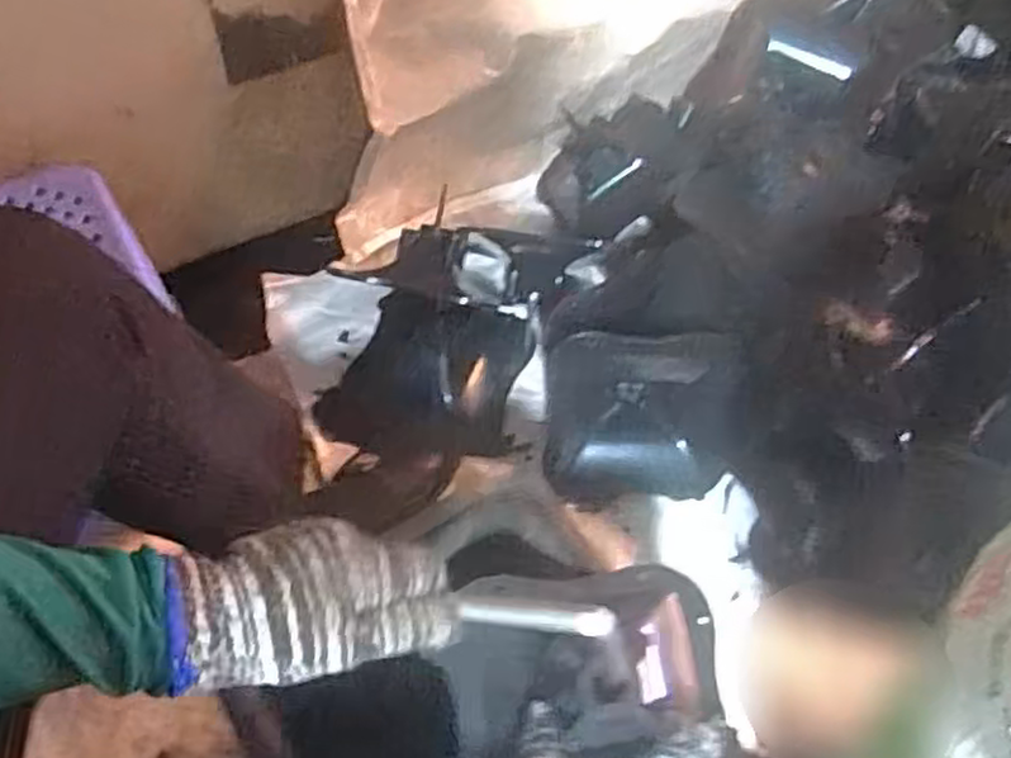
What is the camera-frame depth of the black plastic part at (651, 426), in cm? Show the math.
Edges: (545, 416), (728, 416)
True span across the view: about 18.3 cm
Span in the image = 728 - 545 = 183 px
Focal length: about 890 px
Distance from the camera = focal length * true span / span in the image = 890 * 18.3 / 183 = 89.0 cm
